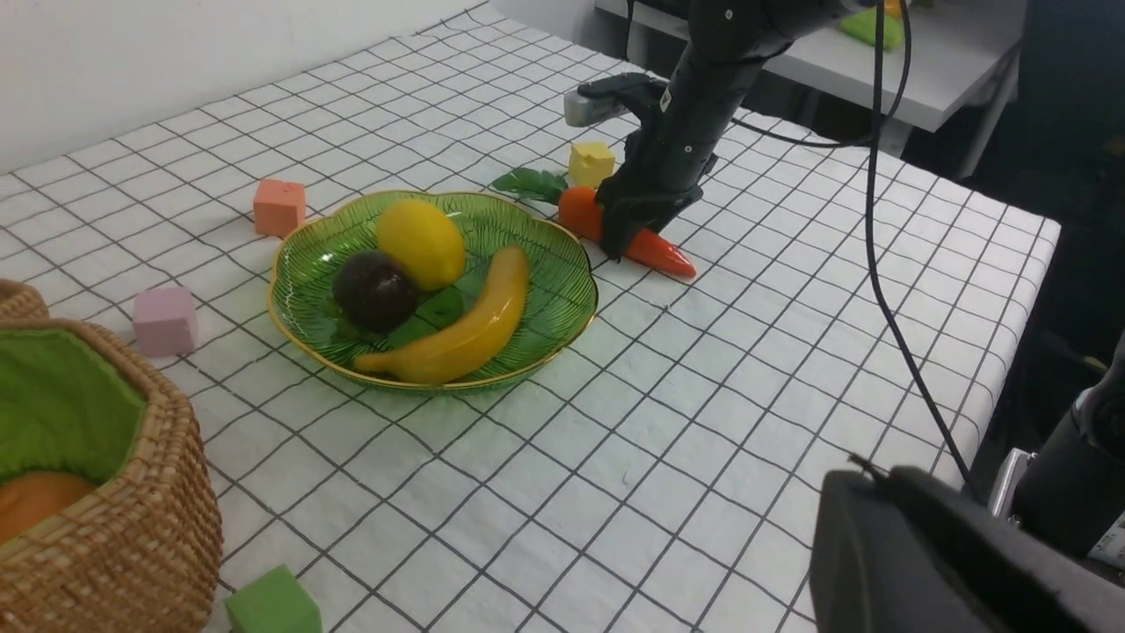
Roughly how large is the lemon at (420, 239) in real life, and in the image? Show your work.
True size ≈ 7.8 cm
Opposite edges: (388, 208), (459, 277)
Size in the image = √((459 - 388)² + (277 - 208)²) = 99 px
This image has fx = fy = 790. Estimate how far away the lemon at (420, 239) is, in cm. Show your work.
Depth = focal length · true size / size in the image = 790 · 7.8 / 99 = 62.2 cm
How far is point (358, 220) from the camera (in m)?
0.67
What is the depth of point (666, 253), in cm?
72.4
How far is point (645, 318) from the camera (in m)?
0.69
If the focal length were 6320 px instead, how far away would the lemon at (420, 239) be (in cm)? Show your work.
Depth = focal length · true size / size in the image = 6320 · 7.8 / 99 = 497.9 cm
